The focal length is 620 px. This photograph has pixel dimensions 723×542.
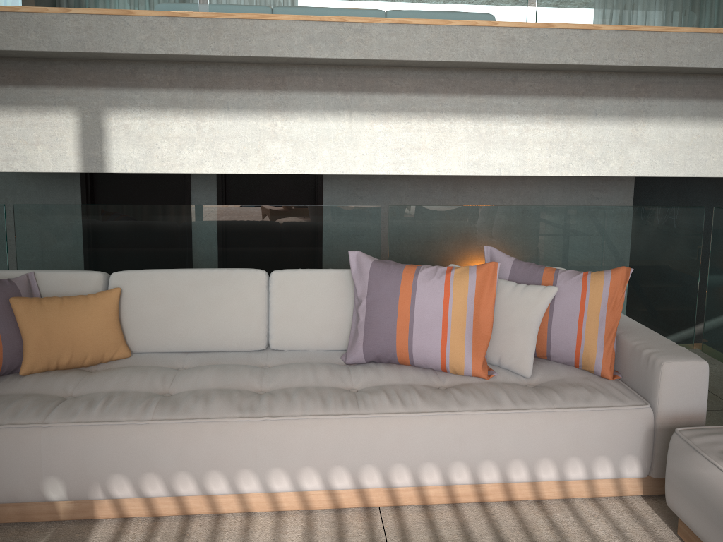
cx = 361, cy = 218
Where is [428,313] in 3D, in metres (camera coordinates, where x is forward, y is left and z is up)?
(2.66, -0.28, -0.41)

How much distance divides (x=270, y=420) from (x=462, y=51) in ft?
6.30

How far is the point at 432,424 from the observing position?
7.53ft

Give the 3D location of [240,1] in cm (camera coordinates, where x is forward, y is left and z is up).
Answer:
(311, 60, 108)

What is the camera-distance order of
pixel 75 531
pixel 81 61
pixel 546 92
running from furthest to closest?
pixel 546 92, pixel 81 61, pixel 75 531

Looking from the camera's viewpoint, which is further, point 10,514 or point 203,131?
point 203,131

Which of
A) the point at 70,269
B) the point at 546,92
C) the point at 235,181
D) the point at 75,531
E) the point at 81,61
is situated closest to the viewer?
the point at 75,531

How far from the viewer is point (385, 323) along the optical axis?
107 inches

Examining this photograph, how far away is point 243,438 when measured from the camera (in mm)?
2232

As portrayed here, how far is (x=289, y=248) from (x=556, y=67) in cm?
187

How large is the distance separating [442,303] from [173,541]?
1349 millimetres

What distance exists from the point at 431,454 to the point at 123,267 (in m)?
2.35

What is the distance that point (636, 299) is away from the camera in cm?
416

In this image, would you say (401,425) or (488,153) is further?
(488,153)

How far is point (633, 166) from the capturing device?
351cm

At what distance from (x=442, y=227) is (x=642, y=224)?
4.37 feet

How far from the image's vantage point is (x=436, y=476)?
232 centimetres

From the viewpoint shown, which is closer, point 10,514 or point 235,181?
point 10,514

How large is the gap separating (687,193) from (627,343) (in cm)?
589

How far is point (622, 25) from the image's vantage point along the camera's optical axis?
3.09 metres

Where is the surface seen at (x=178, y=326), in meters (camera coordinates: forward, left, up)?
(2.88, 0.85, -0.50)

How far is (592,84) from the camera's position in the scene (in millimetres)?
3423

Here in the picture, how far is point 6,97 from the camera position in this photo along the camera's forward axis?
10.3 ft
